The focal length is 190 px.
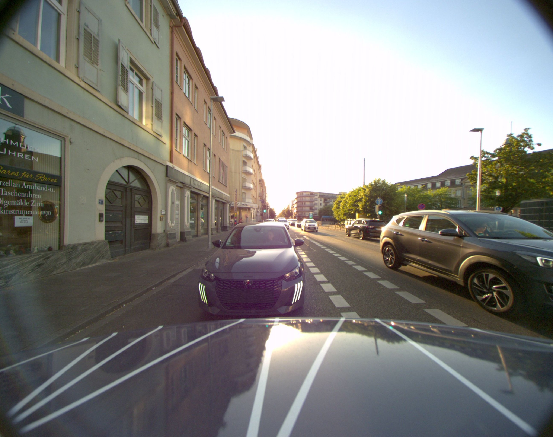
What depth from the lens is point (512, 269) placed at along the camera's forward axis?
2.75m

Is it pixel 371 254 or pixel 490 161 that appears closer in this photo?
pixel 371 254

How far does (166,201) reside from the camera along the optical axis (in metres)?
9.00

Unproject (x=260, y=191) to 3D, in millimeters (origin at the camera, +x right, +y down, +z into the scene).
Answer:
(-5507, -9414, 62804)

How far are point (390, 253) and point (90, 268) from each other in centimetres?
841

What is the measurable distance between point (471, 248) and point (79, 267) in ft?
28.6

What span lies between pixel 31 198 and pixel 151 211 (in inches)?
150

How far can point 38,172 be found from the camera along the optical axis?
4.63 meters

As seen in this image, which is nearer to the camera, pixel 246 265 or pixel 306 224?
pixel 246 265

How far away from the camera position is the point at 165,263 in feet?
21.9

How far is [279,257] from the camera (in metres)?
3.59

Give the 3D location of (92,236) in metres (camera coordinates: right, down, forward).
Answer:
(-5.26, 0.46, 5.52)

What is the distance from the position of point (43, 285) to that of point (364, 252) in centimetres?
1030

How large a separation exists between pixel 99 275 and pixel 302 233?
657 inches

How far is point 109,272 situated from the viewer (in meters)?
5.42

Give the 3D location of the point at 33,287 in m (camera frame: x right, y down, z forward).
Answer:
(-5.15, 1.42, 4.10)

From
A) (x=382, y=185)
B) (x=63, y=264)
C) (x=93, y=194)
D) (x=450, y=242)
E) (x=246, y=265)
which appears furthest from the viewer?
(x=382, y=185)

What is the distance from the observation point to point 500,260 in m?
2.89

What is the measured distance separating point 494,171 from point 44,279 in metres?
25.6

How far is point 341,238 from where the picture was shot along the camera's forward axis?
16.1 metres

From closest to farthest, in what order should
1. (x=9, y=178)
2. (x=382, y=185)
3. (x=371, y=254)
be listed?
(x=9, y=178) → (x=371, y=254) → (x=382, y=185)

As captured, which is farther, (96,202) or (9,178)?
(96,202)

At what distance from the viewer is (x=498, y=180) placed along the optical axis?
14.7 m
